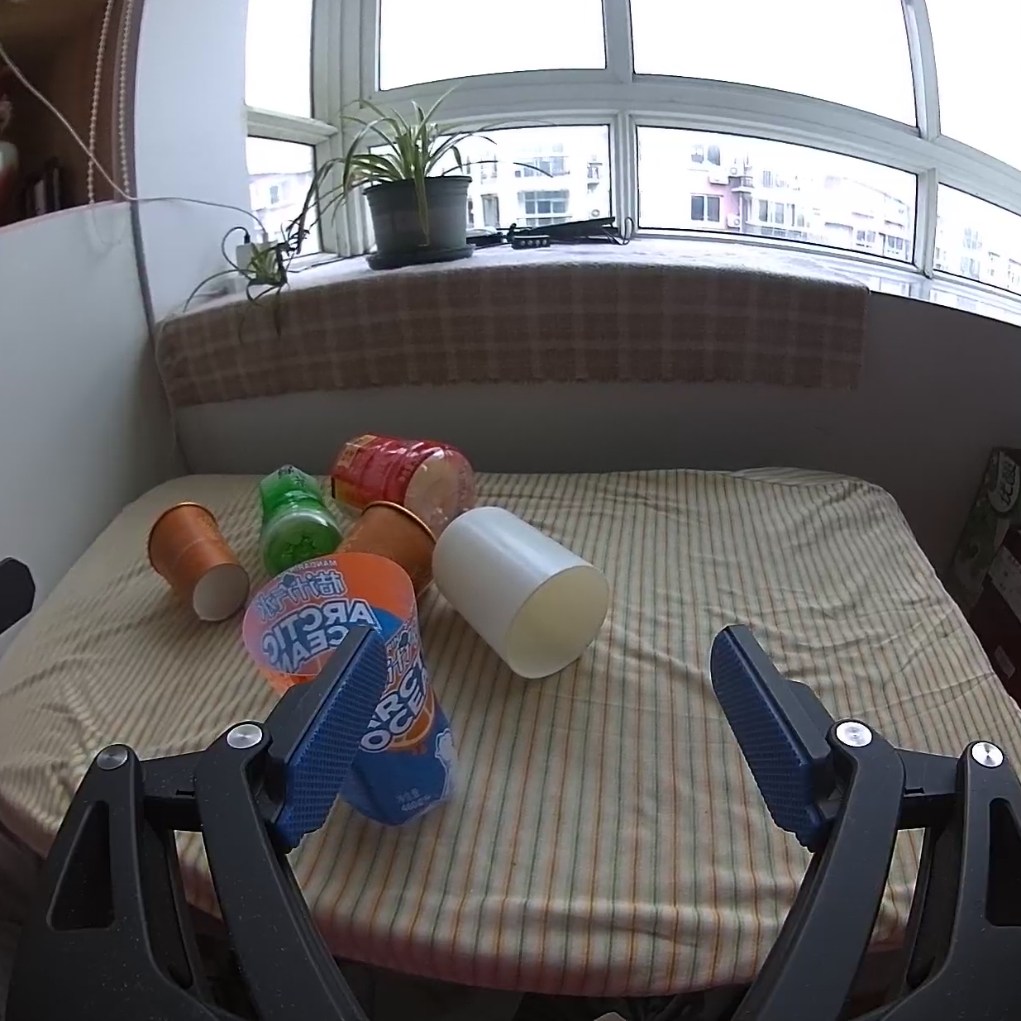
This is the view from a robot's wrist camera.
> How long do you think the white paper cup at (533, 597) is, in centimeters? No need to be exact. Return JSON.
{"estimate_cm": 11}
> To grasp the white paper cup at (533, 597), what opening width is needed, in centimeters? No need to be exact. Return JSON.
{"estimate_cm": 6}
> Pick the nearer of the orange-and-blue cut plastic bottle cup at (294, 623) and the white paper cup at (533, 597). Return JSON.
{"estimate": "orange-and-blue cut plastic bottle cup"}
